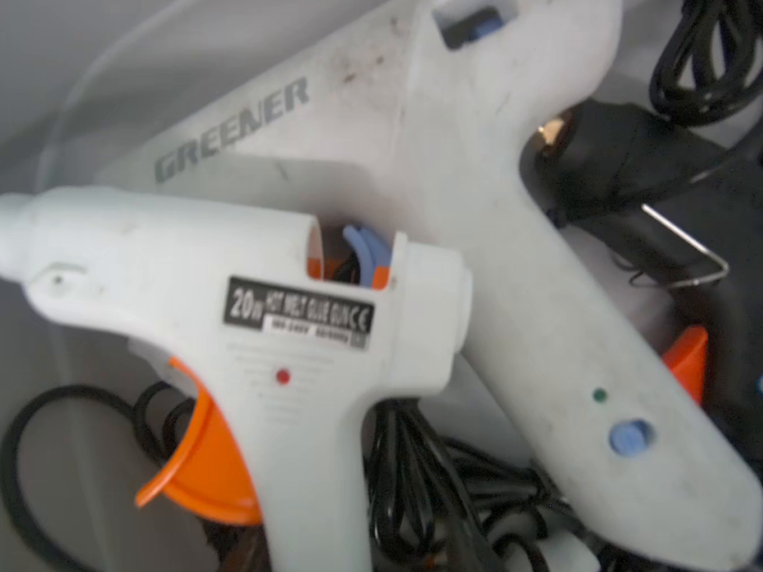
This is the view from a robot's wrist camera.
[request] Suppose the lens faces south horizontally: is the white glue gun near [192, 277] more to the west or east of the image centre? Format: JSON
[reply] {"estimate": "east"}
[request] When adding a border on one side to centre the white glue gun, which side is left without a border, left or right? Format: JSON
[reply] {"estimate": "right"}
